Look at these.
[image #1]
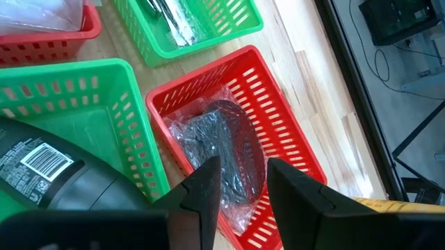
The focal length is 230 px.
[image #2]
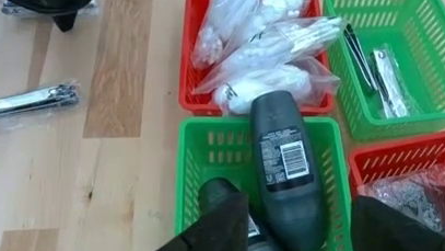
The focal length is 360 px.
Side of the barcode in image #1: left.
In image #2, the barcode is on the right.
